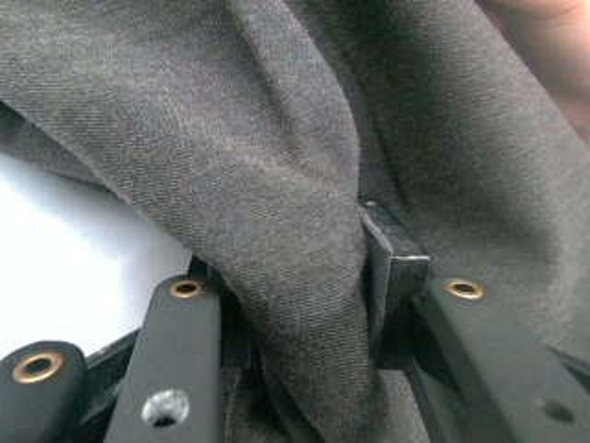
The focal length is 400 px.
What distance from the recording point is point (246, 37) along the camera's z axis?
0.272 ft

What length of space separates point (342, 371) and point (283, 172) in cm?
4.2

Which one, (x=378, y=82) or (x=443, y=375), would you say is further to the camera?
(x=378, y=82)

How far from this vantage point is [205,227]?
0.07 meters

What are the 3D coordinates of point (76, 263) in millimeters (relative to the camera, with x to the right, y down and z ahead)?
(-69, 13, 119)

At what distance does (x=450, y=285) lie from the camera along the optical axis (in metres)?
0.08

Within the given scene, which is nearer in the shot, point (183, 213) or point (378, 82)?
point (183, 213)

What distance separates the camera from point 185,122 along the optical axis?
2.97 inches

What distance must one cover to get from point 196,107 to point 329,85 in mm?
30

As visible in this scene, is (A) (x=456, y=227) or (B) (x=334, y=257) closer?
(B) (x=334, y=257)

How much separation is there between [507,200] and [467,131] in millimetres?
21

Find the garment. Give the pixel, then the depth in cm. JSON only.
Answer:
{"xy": [301, 229], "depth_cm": 7.9}

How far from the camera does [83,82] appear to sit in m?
0.07

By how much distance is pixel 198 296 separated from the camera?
7.2cm

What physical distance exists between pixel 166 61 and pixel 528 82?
0.284 ft

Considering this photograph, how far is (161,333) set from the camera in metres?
0.06

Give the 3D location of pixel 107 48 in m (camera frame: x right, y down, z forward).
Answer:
(-0.039, -0.036, 0.080)

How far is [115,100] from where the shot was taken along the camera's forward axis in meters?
0.07
